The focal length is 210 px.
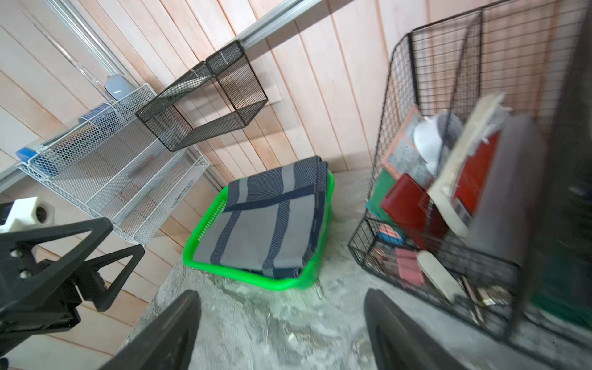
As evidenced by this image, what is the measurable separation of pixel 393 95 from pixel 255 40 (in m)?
0.31

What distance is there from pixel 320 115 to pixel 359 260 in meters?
0.34

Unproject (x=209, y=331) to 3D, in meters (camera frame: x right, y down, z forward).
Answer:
(-0.171, 0.311, 0.463)

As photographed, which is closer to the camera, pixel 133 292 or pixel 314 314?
pixel 314 314

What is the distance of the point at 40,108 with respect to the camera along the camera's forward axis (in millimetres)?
480

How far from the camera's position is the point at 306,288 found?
0.41m

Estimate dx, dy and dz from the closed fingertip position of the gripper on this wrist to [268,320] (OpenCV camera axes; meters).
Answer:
(-0.035, 0.205, 0.317)

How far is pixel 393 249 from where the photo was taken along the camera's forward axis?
367mm

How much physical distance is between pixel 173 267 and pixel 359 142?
72.6 centimetres

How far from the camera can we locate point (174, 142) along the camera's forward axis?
0.64m

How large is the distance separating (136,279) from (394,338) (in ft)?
2.60

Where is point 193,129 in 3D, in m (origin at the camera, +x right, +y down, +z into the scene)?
(-0.300, -0.161, 0.675)

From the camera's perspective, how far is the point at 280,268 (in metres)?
0.34

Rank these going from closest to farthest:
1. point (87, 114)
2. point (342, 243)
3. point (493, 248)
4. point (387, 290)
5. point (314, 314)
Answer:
point (493, 248), point (387, 290), point (314, 314), point (342, 243), point (87, 114)

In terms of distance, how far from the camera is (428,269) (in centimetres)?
29.6

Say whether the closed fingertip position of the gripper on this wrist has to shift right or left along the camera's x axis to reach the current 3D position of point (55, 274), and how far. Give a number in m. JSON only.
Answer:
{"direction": "left", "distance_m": 0.191}

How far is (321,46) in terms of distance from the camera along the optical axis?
43.1 centimetres

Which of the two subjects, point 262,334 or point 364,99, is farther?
point 364,99

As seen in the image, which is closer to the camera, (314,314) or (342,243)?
(314,314)

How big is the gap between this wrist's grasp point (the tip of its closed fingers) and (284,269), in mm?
253

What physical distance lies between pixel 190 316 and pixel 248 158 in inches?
27.64

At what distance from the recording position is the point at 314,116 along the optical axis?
547 millimetres

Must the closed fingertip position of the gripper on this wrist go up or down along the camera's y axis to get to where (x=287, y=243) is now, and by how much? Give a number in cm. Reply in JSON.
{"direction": "down", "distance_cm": 4.7}

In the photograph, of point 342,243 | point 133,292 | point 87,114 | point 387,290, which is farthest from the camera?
point 133,292

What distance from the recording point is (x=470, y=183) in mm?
269

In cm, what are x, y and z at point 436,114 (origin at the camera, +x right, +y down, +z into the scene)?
(27.5, -11.6, 37.6)

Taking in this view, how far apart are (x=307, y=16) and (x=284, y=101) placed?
0.616 ft
